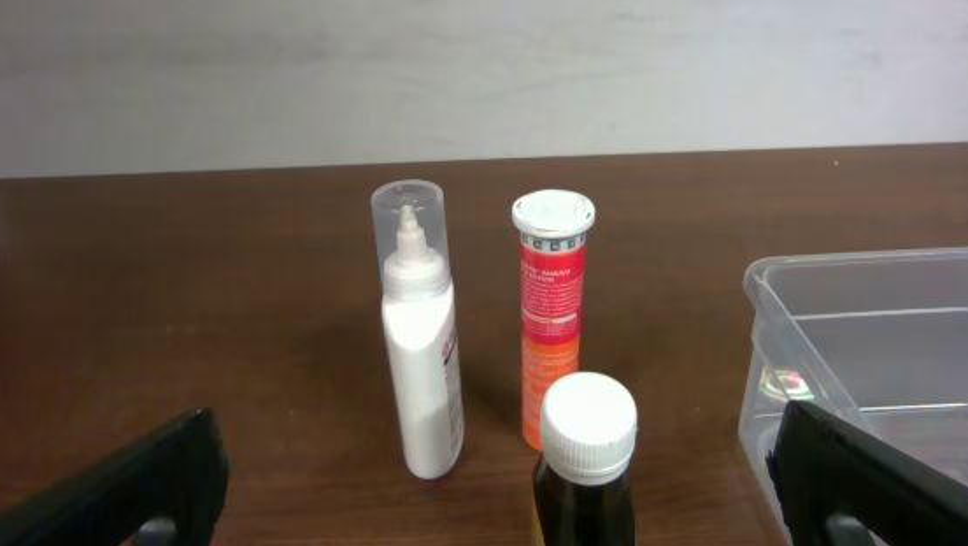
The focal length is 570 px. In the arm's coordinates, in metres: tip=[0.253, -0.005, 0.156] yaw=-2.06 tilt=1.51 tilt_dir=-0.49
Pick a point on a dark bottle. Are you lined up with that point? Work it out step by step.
Dark bottle: pixel (583, 501)
Where the gripper would land if lowered straight down: below the image
Error right in the image ≈ 0.023 m
Error up in the image ≈ 0.047 m
Image right, in the arm's axes = (cos(yaw), sin(yaw)) = (cos(-2.06), sin(-2.06)) = (-0.470, -0.883)
Image up, in the arm's axes = (-sin(yaw), cos(yaw)) = (0.883, -0.470)
Move = error right × image right + error up × image up = 0.023 × (-0.470, -0.883) + 0.047 × (0.883, -0.470) = (0.031, -0.042) m
New position = tip + move = (0.253, -0.005) + (0.031, -0.042) = (0.284, -0.047) m
Distance to move = √(0.031² + (-0.042)²) = 0.052 m
Lined up (within 0.02 m)? 0.052 ≥ 0.02, so no
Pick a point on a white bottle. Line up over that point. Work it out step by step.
White bottle: pixel (407, 202)
Where the gripper would land if lowered straight down: below the image
Error right in the image ≈ -0.041 m
Error up in the image ≈ 0.148 m
Image right, in the arm's axes = (cos(yaw), sin(yaw)) = (cos(-2.06), sin(-2.06)) = (-0.470, -0.883)
Image up, in the arm's axes = (-sin(yaw), cos(yaw)) = (0.883, -0.470)
Move = error right × image right + error up × image up = -0.041 × (-0.470, -0.883) + 0.148 × (0.883, -0.470) = (0.150, -0.033) m
New position = tip + move = (0.253, -0.005) + (0.150, -0.033) = (0.403, -0.038) m
Distance to move = √(0.150² + (-0.033)²) = 0.154 m
Already lined up (within 0.02 m)? 0.154 ≥ 0.02, so no
